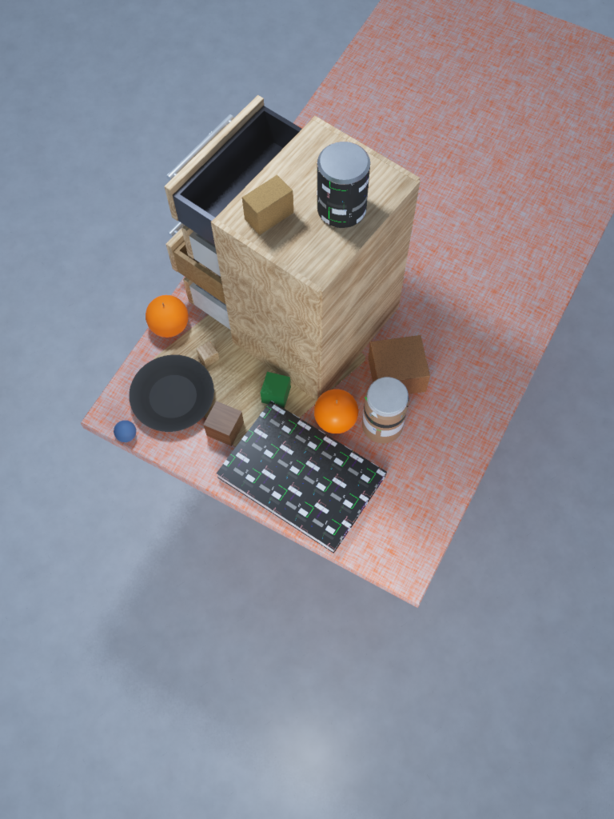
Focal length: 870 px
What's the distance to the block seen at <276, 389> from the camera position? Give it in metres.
1.56 m.
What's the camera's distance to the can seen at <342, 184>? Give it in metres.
1.20 m.
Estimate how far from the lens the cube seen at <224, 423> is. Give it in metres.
1.52 m.
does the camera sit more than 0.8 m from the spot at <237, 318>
Yes.
